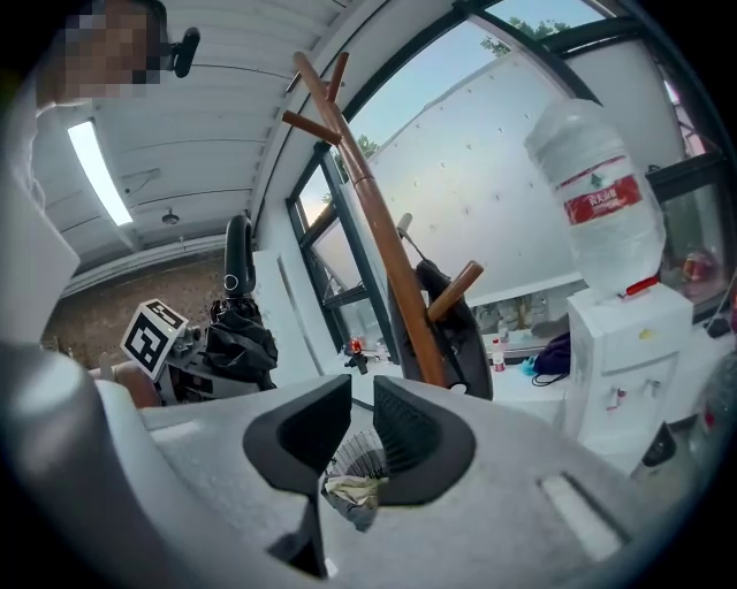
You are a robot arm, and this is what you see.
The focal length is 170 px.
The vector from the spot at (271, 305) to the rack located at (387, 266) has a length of 1824 mm.
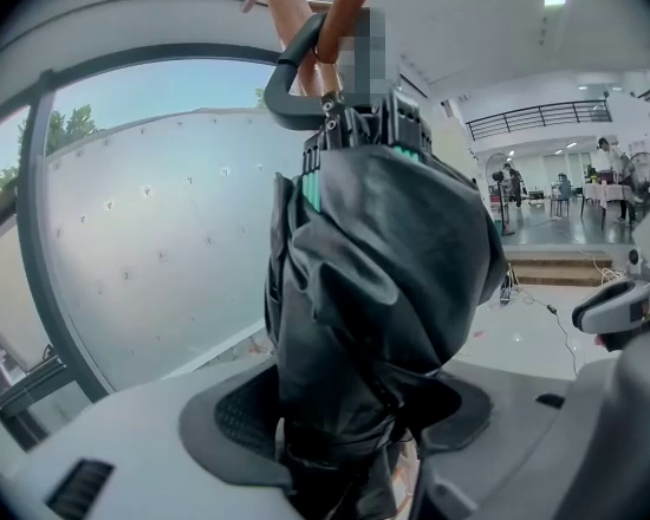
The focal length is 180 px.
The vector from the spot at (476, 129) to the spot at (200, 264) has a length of 6941 mm.
